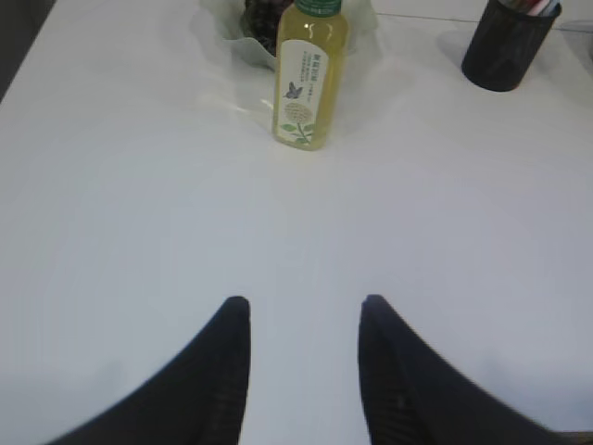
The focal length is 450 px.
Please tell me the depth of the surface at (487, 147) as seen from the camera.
Its depth is about 52.7 centimetres.
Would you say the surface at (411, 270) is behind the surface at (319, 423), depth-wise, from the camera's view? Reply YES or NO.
YES
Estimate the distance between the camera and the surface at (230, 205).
Maybe 44.1 centimetres.
